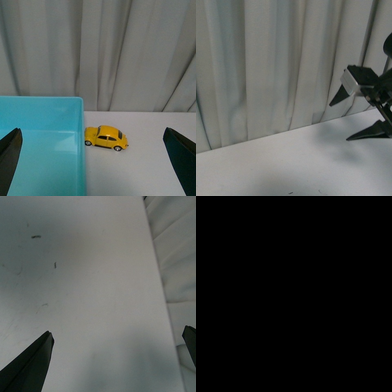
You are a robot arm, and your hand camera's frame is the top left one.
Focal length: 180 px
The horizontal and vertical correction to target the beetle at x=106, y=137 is 6.4cm to the right and 21.7cm down.
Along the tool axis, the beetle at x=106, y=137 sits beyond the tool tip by 21.6cm.
